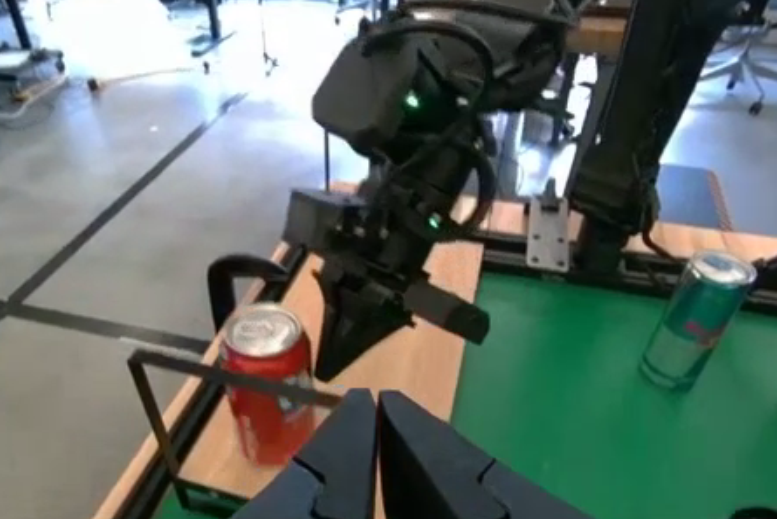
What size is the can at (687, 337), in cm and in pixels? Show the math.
Real span ≈ 14.4 cm
Edges: (662, 387), (729, 254)
Span in the image = √((729 - 662)² + (387 - 254)²) = 149 px
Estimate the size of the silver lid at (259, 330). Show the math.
Real span ≈ 5.3 cm
Edges: (226, 330), (301, 330)
Span in the image = 301 - 226 = 75 px
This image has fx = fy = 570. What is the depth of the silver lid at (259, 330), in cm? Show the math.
Distance = focal length · real span / span in the image = 570 · 5.3 / 75 = 40.3 cm
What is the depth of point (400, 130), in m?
0.348
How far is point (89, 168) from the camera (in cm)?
302.4
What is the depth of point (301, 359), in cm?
39.1
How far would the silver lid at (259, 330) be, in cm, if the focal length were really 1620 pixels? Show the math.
Distance = focal length · real span / span in the image = 1620 · 5.3 / 75 = 114.5 cm
